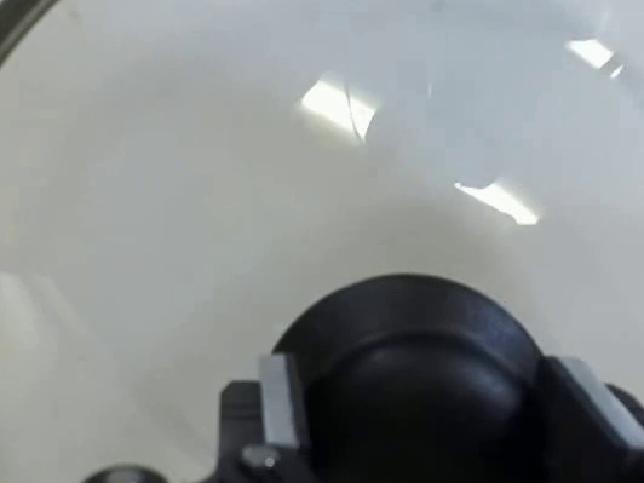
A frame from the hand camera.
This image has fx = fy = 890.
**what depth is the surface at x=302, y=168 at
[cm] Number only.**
22.5

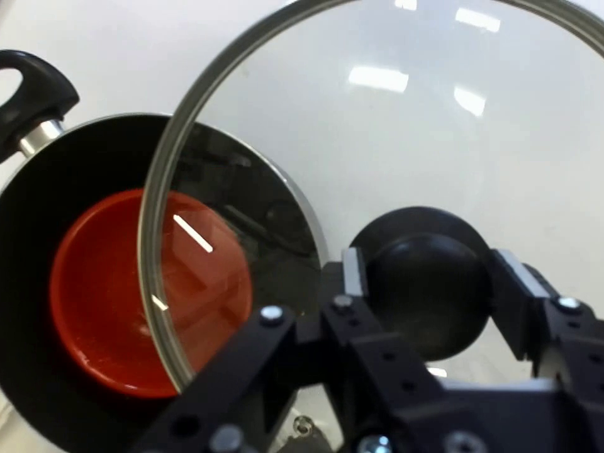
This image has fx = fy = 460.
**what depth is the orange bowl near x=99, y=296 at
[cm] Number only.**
39.3

